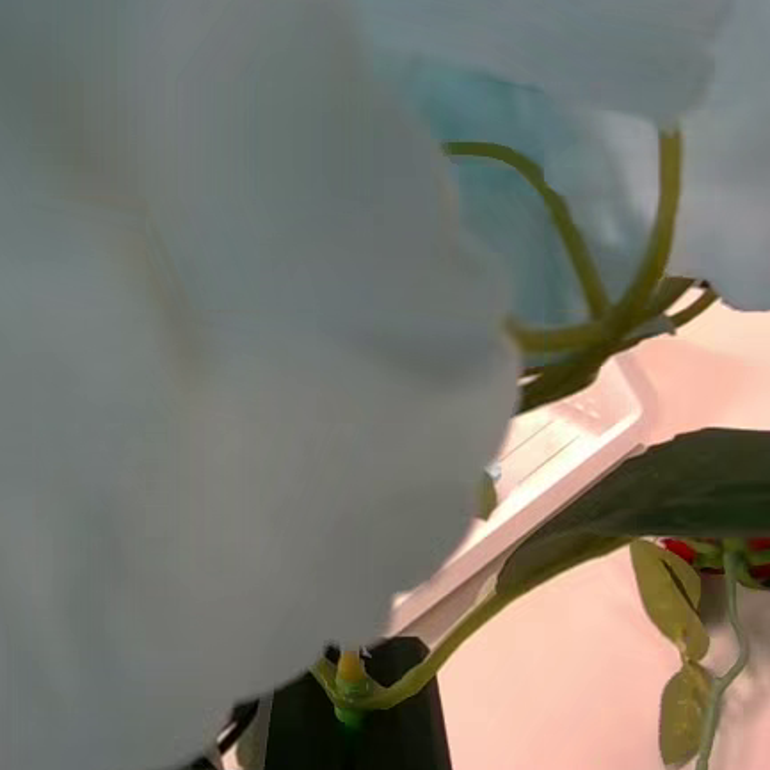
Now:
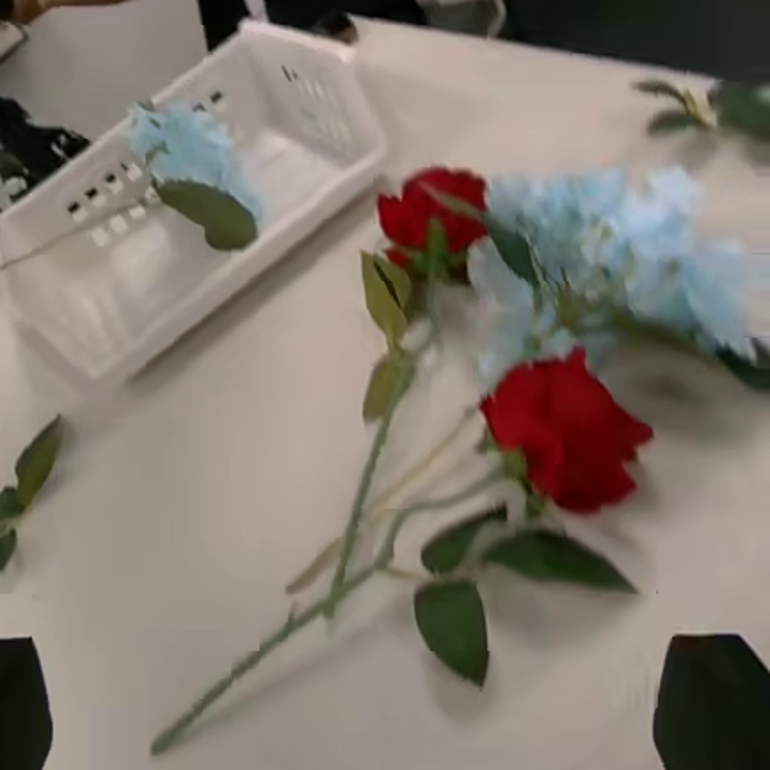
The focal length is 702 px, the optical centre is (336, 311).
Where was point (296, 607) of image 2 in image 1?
out of view
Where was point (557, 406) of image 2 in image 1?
out of view
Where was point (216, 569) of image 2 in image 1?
out of view
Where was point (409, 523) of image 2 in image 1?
out of view
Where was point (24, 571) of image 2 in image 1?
out of view
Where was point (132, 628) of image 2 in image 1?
out of view
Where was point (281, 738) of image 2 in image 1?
out of view
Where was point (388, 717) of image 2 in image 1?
out of view
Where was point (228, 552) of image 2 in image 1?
out of view
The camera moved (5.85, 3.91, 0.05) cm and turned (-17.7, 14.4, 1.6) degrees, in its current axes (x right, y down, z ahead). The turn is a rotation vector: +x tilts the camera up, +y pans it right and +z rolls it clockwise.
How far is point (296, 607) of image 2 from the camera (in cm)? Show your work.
In image 1: out of view, so can't triangulate
Depth by eye ~ 39.8 cm
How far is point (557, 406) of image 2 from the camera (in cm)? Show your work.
In image 1: out of view, so can't triangulate
Depth by eye ~ 33.0 cm
